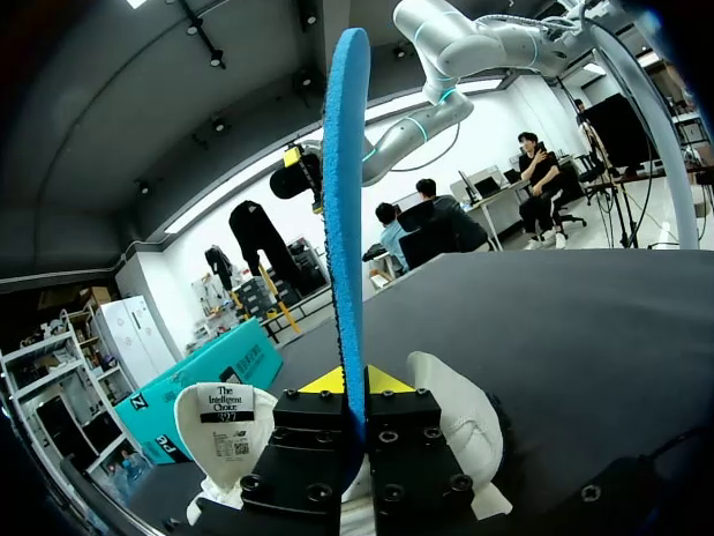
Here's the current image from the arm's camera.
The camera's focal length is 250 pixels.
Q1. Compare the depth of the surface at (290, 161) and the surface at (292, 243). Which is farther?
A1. surface at (292, 243)

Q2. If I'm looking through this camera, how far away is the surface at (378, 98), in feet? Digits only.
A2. 9.2

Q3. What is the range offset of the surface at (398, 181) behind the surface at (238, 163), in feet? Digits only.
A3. 1.6

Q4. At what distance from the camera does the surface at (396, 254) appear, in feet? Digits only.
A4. 7.2

